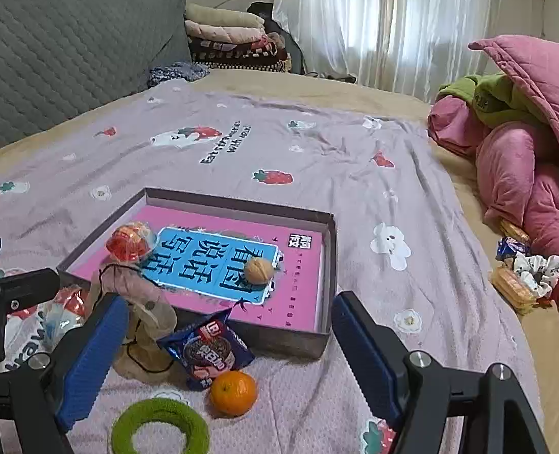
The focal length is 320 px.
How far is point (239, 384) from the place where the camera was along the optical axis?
0.23m

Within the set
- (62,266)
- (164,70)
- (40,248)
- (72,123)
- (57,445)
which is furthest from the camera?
(164,70)

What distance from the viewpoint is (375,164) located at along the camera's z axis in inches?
26.80

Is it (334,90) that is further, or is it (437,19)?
(437,19)

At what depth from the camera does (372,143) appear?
78.1cm

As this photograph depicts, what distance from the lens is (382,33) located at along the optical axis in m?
2.27

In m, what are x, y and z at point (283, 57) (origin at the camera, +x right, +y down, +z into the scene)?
(0.061, -1.234, 2.067)

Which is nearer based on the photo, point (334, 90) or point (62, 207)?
point (62, 207)

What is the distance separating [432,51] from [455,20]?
1.377 ft

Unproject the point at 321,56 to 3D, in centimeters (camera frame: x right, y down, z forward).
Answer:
(42.0, -148.5, 246.6)

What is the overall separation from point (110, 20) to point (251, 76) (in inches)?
31.57

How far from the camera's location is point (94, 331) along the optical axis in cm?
8.2

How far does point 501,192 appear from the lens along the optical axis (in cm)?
51.4

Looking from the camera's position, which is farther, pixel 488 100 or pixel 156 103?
pixel 156 103

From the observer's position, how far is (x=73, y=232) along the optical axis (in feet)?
1.30

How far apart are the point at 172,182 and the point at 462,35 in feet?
9.85

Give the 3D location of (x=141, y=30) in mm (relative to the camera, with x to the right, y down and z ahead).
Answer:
(-635, -953, 1188)

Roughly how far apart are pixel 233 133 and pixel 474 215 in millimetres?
592

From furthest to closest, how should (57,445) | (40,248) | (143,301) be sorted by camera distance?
(40,248) > (143,301) > (57,445)

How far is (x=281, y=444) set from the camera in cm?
21.2

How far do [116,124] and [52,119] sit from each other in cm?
28.7

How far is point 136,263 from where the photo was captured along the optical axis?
0.36 m

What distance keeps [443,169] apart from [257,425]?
29.10 inches
